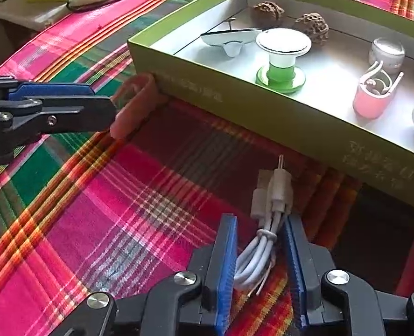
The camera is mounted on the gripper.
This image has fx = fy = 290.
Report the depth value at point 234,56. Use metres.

That's 0.203 metres.

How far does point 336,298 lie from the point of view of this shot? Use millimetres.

Roughly 69 millimetres.

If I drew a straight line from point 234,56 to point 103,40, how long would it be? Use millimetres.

That's roughly 151 millimetres.

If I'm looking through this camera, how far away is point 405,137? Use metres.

Estimated at 0.140 metres.

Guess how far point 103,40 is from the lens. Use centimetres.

Roughly 26.4 centimetres.

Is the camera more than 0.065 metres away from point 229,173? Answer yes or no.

yes

